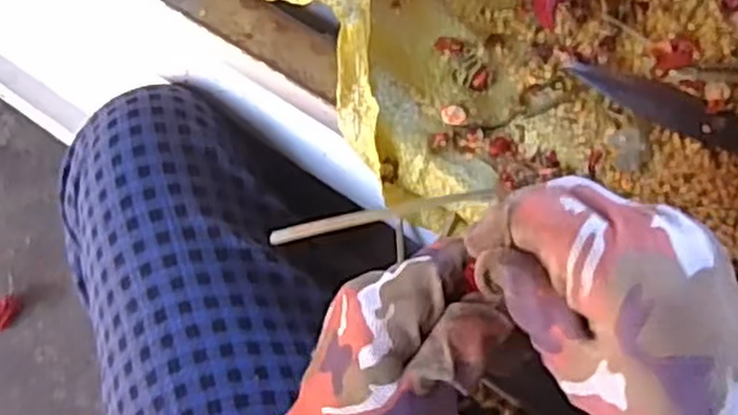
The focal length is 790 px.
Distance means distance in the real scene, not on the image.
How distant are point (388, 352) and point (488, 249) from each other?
0.05 m

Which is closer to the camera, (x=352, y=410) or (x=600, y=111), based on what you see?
(x=352, y=410)

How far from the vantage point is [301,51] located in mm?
446

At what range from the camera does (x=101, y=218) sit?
467 millimetres

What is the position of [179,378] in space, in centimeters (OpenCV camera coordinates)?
(-10.3, 9.0, 43.1)

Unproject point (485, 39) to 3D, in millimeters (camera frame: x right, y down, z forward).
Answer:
(64, -95, 439)

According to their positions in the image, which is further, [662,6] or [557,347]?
[662,6]

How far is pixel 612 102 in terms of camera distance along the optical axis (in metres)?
0.42

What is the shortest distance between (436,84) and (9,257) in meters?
0.74

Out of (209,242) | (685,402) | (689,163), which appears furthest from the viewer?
(209,242)

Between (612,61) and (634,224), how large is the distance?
19.0 centimetres

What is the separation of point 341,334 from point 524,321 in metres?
0.07

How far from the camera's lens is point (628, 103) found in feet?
1.39

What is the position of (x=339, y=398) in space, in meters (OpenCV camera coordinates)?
(-0.012, 0.070, 0.303)

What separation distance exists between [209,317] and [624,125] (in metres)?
0.25

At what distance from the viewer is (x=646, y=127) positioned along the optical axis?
420mm

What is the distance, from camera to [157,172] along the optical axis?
0.47m

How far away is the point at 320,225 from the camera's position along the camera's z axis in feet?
1.04

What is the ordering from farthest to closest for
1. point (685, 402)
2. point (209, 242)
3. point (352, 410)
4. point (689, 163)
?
point (209, 242) > point (689, 163) > point (352, 410) > point (685, 402)

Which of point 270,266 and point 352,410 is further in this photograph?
point 270,266

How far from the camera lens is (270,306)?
0.46 metres

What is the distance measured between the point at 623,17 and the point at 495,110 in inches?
3.79

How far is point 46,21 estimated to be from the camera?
74.0cm
